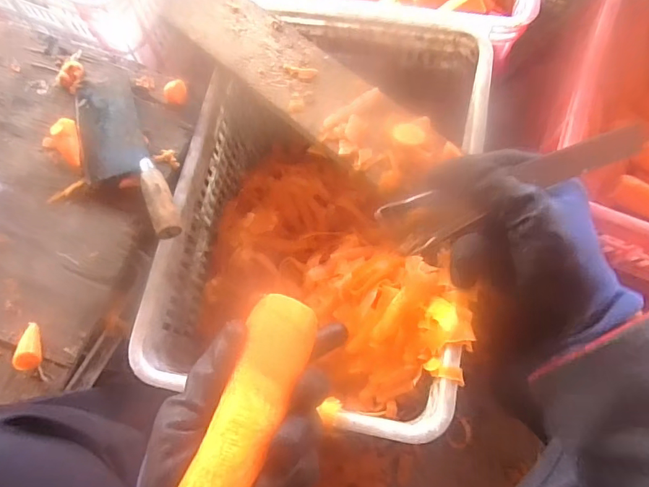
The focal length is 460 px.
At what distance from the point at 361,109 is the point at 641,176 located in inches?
15.79

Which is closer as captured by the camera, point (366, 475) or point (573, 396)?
point (573, 396)

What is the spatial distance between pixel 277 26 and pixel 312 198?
9.39 inches

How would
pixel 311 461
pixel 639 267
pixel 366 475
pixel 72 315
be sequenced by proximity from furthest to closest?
pixel 366 475
pixel 639 267
pixel 72 315
pixel 311 461

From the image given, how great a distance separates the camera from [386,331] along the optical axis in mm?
546

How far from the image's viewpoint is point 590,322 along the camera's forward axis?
0.281 metres

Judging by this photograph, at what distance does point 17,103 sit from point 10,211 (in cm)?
15.4

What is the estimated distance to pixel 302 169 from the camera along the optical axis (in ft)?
2.456

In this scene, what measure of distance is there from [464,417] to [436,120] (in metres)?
0.465

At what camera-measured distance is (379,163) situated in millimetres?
539

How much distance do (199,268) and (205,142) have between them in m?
0.178

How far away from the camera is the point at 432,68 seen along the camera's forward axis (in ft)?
2.206

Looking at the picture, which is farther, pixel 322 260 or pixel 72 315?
pixel 322 260

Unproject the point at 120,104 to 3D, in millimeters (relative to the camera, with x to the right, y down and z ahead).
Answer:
(-261, -177, 582)

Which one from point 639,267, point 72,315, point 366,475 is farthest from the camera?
point 366,475

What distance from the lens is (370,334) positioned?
1.809 ft

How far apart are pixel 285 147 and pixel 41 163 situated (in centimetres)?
41.7

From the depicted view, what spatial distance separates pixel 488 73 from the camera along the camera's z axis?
591 millimetres

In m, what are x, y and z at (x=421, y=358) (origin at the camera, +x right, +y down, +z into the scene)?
(0.111, 0.133, 0.542)

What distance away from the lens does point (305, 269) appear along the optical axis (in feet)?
2.146

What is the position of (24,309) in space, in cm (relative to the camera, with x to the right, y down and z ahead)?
(-33.8, 7.5, 51.1)

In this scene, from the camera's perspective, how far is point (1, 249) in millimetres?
524
